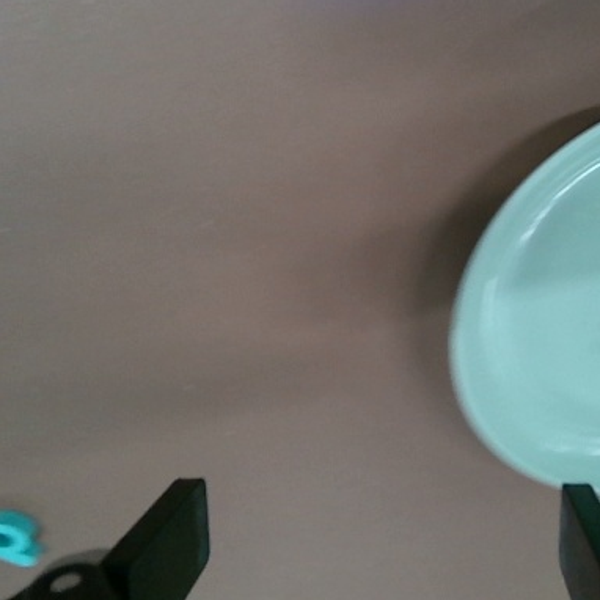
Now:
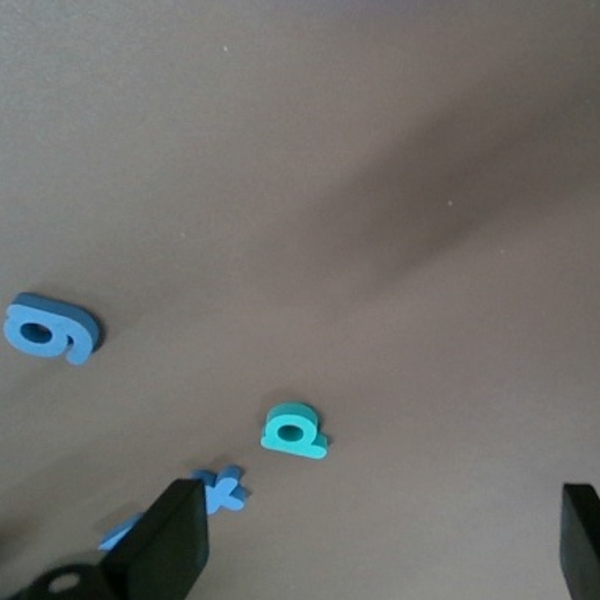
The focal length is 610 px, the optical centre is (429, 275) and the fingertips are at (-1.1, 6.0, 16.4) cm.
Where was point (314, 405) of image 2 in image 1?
[34, 516]
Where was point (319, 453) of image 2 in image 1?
[28, 561]
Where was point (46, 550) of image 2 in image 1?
out of view
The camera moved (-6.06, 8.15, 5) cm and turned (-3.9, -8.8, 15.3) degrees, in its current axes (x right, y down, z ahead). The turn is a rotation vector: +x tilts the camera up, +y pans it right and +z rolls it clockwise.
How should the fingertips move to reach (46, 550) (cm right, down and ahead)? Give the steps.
Same point in image 1: out of view, so can't triangulate
Depth by eye ~ 31.9 cm
Right of the camera ~ -20.3 cm
Down from the camera ~ 14.6 cm
Offset = (right, down, depth) - fingertips = (-20.3, 14.6, 31.9) - (-1.1, 6.0, 16.4) = (-19.2, 8.6, 15.5) cm
Between the fingers? no
